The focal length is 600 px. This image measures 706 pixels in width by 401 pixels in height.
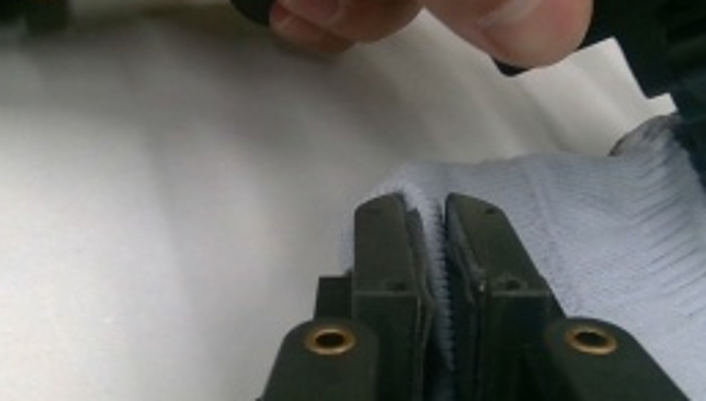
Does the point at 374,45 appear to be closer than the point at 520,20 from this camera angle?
No

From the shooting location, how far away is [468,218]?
94 millimetres

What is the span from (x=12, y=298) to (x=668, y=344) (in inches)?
4.98

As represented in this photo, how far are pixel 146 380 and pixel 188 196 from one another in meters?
0.042

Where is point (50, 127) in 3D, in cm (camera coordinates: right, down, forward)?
(-7.1, -1.7, 14.2)

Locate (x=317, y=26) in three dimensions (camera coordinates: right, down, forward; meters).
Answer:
(-0.009, -0.043, 0.148)

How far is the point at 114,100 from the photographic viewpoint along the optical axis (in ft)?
0.490

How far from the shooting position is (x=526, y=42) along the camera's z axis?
98 mm

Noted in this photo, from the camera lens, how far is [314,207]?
0.139 m

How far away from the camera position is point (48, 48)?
0.157 meters

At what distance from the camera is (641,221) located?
0.425 ft

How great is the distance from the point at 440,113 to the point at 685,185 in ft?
0.207

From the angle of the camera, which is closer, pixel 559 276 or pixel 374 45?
pixel 559 276

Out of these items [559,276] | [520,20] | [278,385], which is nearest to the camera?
[278,385]

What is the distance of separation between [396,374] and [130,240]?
2.99 inches

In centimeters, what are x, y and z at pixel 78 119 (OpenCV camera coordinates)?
(-6.5, -1.9, 14.4)

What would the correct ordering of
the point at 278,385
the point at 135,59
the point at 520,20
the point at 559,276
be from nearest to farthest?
the point at 278,385
the point at 520,20
the point at 559,276
the point at 135,59

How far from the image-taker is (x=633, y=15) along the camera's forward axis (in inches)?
4.54

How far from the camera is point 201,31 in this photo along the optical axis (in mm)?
169

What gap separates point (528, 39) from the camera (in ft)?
0.321

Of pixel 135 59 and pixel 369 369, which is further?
pixel 135 59

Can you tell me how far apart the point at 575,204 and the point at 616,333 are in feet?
0.217
